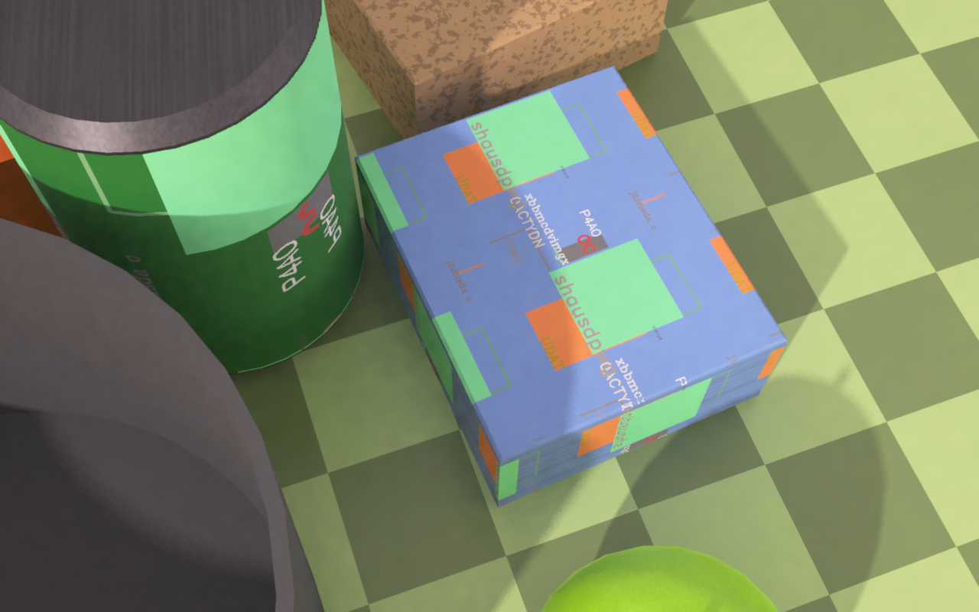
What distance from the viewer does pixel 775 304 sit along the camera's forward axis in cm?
32.5

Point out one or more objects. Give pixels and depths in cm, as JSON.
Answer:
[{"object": "box", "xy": [564, 281], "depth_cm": 28.8}]

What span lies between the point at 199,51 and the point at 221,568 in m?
0.129

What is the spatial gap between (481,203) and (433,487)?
0.075 meters

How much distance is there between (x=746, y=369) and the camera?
28.7 cm

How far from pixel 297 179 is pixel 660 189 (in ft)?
0.326

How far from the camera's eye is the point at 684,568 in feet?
0.785

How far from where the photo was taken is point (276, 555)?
19.4cm

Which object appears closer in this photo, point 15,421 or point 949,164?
point 15,421

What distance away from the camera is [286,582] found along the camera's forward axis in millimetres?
192

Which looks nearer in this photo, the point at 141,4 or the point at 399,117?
the point at 141,4

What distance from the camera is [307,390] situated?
1.021ft

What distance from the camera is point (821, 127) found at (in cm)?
35.5

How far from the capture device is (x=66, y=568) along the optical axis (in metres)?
0.284

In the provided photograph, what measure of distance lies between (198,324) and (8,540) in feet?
0.239

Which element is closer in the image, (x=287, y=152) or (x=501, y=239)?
(x=287, y=152)

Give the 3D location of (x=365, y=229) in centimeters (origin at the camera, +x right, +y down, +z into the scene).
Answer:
(-3.6, -2.2, 33.6)

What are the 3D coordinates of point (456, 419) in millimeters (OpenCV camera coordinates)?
(-9, 30, 306)
